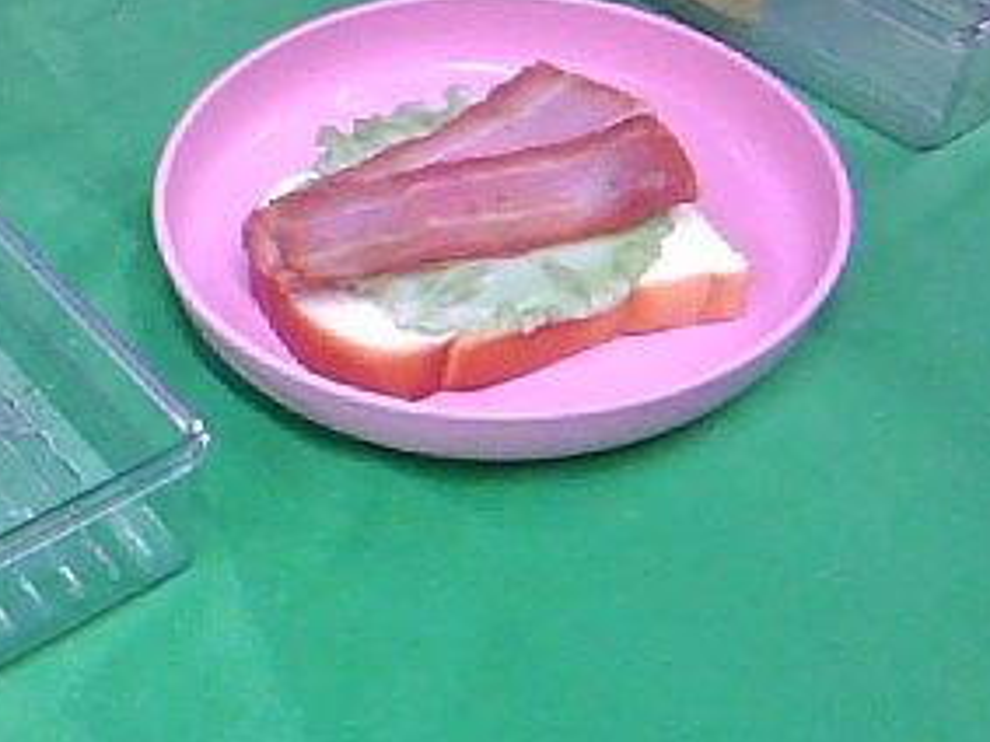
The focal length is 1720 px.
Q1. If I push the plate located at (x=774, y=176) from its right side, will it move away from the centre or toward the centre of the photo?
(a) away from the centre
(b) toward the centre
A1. b

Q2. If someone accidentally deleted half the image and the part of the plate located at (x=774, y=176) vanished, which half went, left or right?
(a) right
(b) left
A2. a

